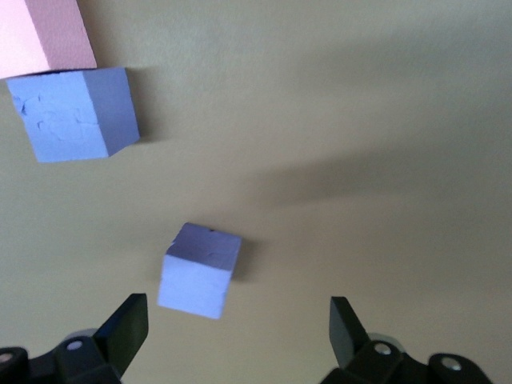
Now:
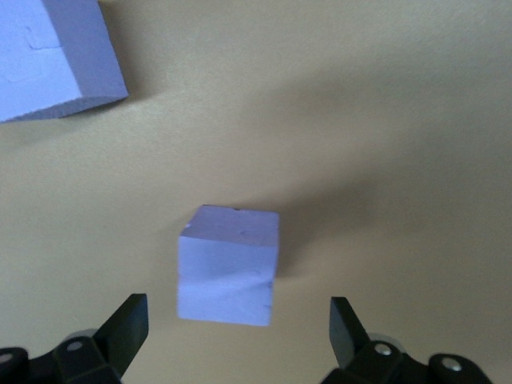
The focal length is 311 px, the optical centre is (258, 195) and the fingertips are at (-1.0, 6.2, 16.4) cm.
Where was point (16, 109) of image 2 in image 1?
[61, 157]
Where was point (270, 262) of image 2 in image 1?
[225, 280]
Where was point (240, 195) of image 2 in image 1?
[216, 217]
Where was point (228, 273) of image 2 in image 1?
[196, 283]
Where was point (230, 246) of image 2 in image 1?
[199, 265]
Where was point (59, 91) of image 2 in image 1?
[93, 151]
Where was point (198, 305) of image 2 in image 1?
[173, 300]
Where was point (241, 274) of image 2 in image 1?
[204, 284]
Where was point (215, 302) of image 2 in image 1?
[184, 299]
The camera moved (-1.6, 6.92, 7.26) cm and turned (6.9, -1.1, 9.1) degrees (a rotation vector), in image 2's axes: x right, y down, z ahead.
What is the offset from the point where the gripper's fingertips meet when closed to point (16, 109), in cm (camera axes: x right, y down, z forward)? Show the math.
Match in image 1: (61, 157)
Lens distortion: small
Without the rotation = (61, 157) rotated by (-6.9, 1.1, -9.1) degrees = (69, 225)
Parallax in y = 225 - 109 = 116 px
Pixels from centre = 225 - 195 = 30 px
Depth = (focal length · move down - pixels from centre · move ahead) / parallax = (311 · 6.92 - 30 · 7.26) / 116 = (2152.12 - 217.8) / 116 = 1934.32 / 116 = 16.7 cm
Right of the camera ≈ -13.2 cm
Down from the camera ≈ -4.7 cm
Offset = (right, down, depth) - fingertips = (-13.2, -4.7, 16.7) - (-1.0, 6.2, 16.4) = (-12.2, -10.9, 0.3) cm
Between the fingers? no
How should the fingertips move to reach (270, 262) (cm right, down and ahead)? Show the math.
Match in image 1: (225, 280)
Lens distortion: small
Without the rotation = (225, 280) rotated by (-6.9, 1.1, -9.1) degrees = (247, 325)
Parallax in y = 325 - 262 = 63 px
Pixels from centre = 325 - 195 = 130 px
Depth = (focal length · move down - pixels from centre · move ahead) / parallax = (311 · 6.92 - 130 · 7.26) / 63 = (2152.12 - 943.8) / 63 = 1208.32 / 63 = 19.2 cm
Right of the camera = (x - centre x) · depth / focal length = (270 - 258) · 19.2 / 311 = 0.7 cm
Down from the camera = (y - centre y) · depth / focal length = (262 - 195) · 19.2 / 311 = 4.1 cm
Offset = (right, down, depth) - fingertips = (0.7, 4.1, 19.2) - (-1.0, 6.2, 16.4) = (1.7, -2.1, 2.8) cm
Between the fingers? no
